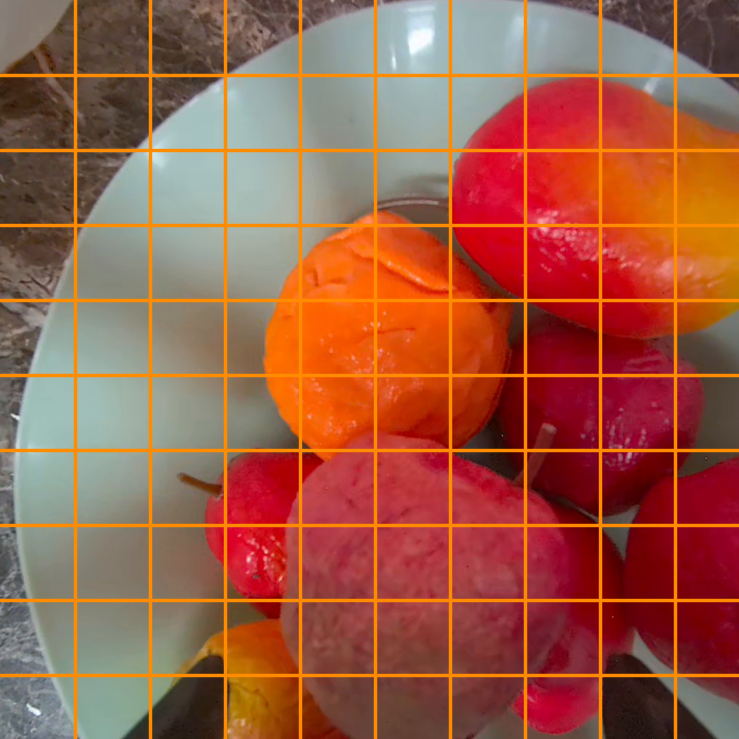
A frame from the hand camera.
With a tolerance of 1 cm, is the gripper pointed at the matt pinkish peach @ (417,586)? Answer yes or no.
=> No.
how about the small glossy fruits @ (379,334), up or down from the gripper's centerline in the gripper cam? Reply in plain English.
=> Move the hand up.
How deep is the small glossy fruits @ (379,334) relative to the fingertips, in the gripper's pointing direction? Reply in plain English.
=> The small glossy fruits @ (379,334) are 5.1 cm ahead.
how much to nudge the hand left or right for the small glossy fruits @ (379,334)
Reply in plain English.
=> Approximately 0.9 cm left.
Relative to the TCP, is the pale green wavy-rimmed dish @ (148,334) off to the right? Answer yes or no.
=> No.
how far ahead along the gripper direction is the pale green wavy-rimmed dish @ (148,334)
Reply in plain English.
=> 6.5 cm along the approach axis.
